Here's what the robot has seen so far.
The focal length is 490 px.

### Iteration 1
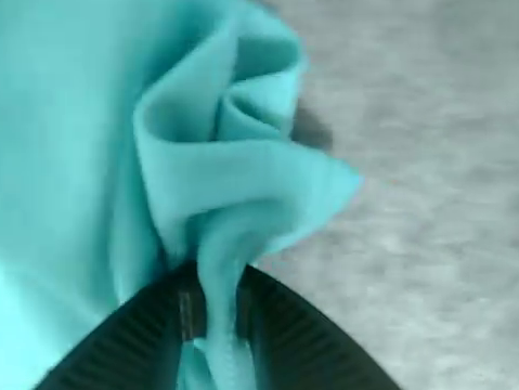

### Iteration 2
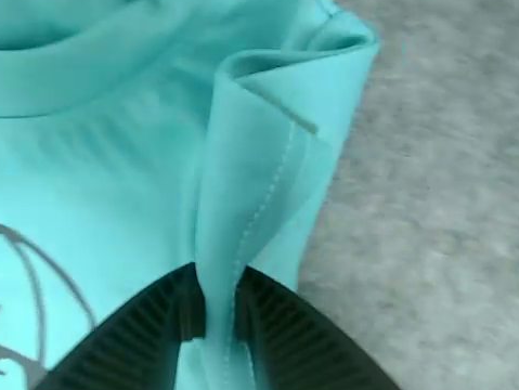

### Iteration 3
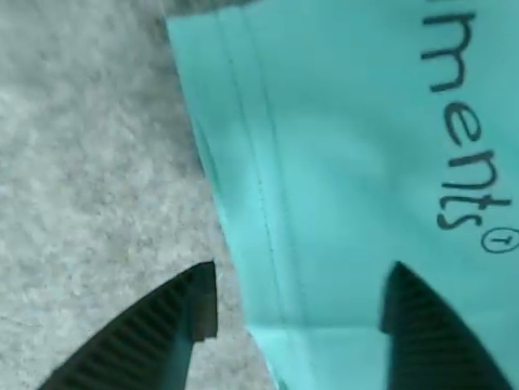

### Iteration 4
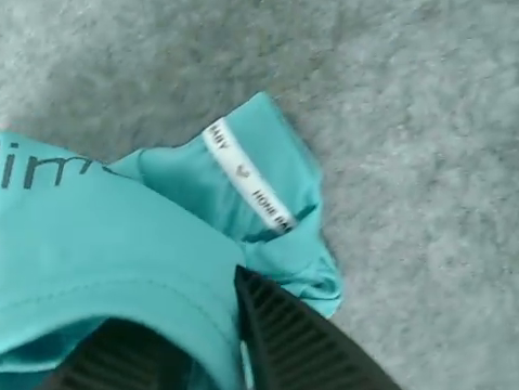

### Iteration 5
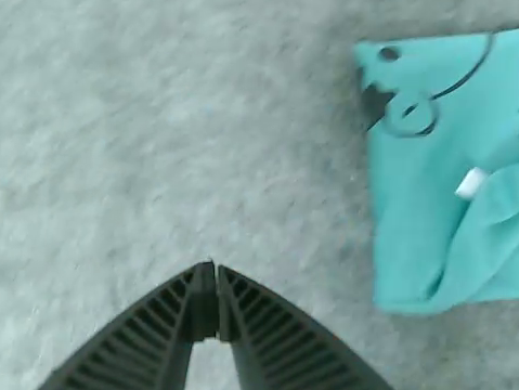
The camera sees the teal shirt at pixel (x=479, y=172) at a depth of 25 cm.
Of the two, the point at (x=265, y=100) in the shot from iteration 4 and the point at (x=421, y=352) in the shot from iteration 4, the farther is the point at (x=421, y=352) in the shot from iteration 4.
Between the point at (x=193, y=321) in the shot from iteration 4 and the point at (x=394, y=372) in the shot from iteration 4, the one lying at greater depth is the point at (x=394, y=372) in the shot from iteration 4.
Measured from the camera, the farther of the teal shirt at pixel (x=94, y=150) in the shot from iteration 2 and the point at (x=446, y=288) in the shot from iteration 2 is the point at (x=446, y=288) in the shot from iteration 2.
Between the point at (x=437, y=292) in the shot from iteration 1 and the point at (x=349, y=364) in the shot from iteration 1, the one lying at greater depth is the point at (x=437, y=292) in the shot from iteration 1.
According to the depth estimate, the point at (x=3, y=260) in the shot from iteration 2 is 16 cm from the camera.
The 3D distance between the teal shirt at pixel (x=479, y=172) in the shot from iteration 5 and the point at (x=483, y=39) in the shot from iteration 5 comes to 7 cm.
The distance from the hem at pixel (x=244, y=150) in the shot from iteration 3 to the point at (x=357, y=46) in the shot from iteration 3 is 4 cm.
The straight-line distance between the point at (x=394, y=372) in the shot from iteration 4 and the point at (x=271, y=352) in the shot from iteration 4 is 15 cm.
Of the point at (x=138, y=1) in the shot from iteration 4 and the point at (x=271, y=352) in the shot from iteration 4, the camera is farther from the point at (x=138, y=1) in the shot from iteration 4.
